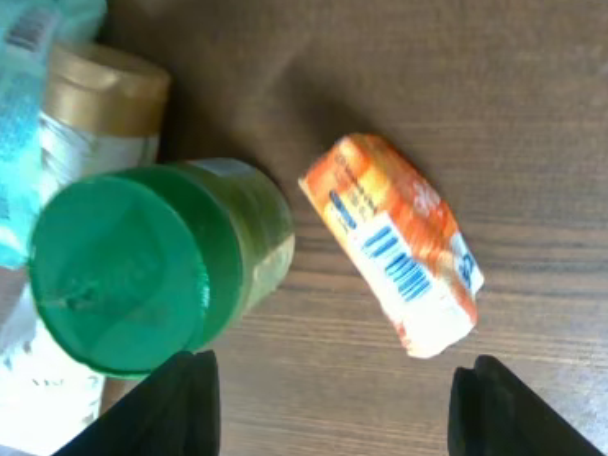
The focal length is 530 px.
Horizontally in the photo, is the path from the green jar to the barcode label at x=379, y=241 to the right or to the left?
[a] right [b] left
a
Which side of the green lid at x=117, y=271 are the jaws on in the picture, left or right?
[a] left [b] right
b
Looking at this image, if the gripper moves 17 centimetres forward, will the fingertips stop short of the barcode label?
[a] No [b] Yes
a
